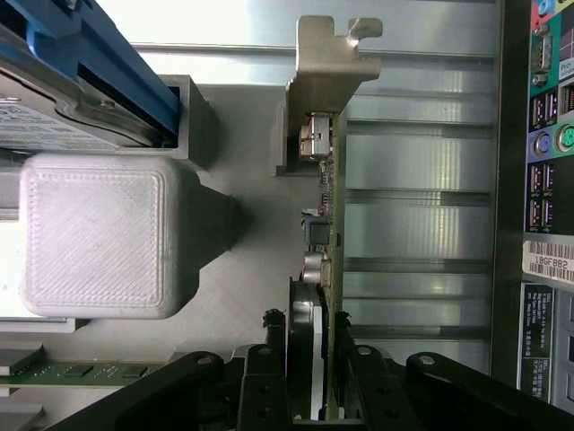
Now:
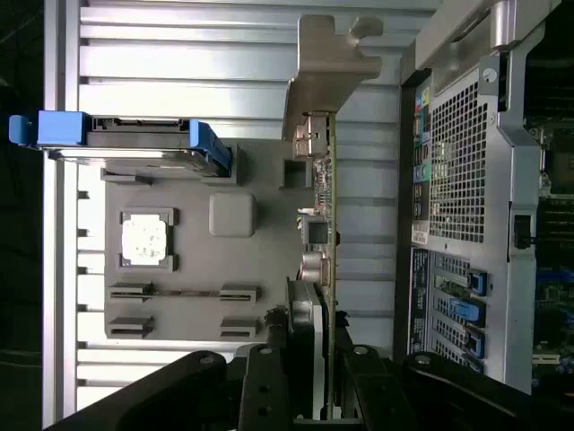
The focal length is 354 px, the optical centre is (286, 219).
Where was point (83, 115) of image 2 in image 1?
out of view
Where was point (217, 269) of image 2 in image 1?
[164, 322]
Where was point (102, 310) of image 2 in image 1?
out of view
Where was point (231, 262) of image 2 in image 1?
[190, 309]
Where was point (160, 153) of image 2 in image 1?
out of view
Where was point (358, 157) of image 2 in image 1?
[418, 119]
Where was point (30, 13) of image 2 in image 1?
out of view
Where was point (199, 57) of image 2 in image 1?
out of view
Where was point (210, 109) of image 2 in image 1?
[151, 33]
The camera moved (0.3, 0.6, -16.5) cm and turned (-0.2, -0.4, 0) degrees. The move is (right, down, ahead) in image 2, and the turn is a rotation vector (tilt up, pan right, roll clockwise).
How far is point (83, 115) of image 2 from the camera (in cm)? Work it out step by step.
In image 1: out of view, so can't triangulate
Depth ≈ 21.0 cm
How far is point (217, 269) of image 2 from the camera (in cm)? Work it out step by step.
In image 1: (164, 322)
Lens distortion: small
Corrected for the turn = (164, 322) rotated by (0.2, 0.4, 0) degrees = (167, 320)
Disparity in y = 320 - 269 = 51 px
Pixels from centre = 320 - 219 = 101 px
Depth = (focal length × move down - pixels from centre × move ahead) / disparity = (354 × 0.6 - 101 × (-16.5)) / 51 = (212.4 - (-1666.5)) / 51 = 1878.9 / 51 = 36.8 cm
